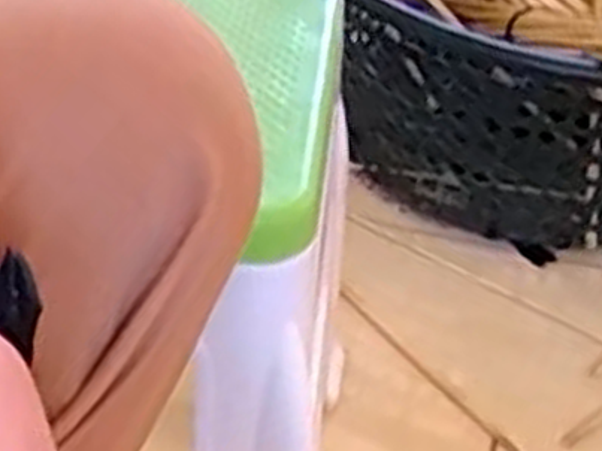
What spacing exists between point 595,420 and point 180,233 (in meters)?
0.60

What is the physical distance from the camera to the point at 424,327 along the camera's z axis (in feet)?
3.23

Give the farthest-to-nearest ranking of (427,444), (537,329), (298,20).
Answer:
(427,444) > (537,329) > (298,20)

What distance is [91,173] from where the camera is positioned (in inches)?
13.76

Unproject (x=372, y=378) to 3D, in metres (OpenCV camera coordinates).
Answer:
(0.067, 0.142, 1.095)

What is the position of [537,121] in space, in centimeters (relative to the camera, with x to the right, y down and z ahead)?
(18.8, -8.3, 93.6)

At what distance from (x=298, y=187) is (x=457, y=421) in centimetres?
58.5

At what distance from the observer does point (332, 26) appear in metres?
0.62

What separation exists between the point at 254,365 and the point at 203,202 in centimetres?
18.6

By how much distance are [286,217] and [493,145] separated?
48.2 centimetres

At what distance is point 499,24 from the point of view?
1.05 metres

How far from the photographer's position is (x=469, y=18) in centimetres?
111.1

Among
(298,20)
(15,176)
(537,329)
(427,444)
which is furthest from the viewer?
(427,444)

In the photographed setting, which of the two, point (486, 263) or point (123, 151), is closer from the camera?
point (123, 151)

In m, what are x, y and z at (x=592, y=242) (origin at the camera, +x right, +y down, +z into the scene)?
(0.254, 0.015, 1.022)

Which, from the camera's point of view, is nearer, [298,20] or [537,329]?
[298,20]

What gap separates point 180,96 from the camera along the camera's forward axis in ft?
1.17

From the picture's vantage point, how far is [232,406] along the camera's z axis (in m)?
0.54

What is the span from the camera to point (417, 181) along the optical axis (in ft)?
3.40

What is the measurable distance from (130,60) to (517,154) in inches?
25.31

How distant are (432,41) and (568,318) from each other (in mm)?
260

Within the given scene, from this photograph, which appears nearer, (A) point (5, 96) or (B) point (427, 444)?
(A) point (5, 96)

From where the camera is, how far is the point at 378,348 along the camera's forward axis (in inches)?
42.37
